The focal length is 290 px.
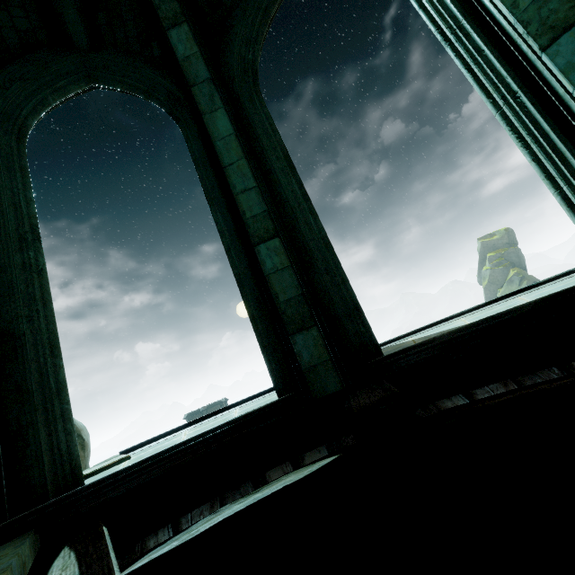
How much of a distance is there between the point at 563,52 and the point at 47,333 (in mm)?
5449

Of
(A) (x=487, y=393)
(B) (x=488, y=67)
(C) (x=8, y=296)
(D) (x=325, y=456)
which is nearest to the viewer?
(D) (x=325, y=456)

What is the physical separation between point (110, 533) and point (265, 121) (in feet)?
16.8

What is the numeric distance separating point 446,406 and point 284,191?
3159 mm

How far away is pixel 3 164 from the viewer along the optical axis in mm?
3674

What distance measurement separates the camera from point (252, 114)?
4.32 metres

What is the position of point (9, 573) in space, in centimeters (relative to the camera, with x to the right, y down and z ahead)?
(-151, 155, 156)

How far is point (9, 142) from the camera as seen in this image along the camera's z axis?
3855 mm

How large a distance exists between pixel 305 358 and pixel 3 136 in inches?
194

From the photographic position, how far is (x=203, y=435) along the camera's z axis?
3.16 metres

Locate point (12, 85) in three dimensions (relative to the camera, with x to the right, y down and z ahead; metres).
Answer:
(-3.83, -2.81, 4.00)

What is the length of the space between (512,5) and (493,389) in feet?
10.9

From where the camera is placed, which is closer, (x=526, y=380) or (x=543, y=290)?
(x=526, y=380)

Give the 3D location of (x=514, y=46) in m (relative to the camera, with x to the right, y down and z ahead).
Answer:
(2.00, -2.13, 2.54)

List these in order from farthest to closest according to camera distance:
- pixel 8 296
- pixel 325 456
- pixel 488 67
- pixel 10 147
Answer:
1. pixel 10 147
2. pixel 8 296
3. pixel 488 67
4. pixel 325 456

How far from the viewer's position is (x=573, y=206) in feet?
8.52

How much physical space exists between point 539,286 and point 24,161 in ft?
28.5

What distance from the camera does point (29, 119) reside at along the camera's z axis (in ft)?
13.5

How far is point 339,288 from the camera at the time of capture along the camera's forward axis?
363cm

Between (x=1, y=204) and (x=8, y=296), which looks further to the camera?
(x=1, y=204)

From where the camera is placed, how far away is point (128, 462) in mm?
3953

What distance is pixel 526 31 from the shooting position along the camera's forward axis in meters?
2.36

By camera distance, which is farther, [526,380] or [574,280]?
[574,280]
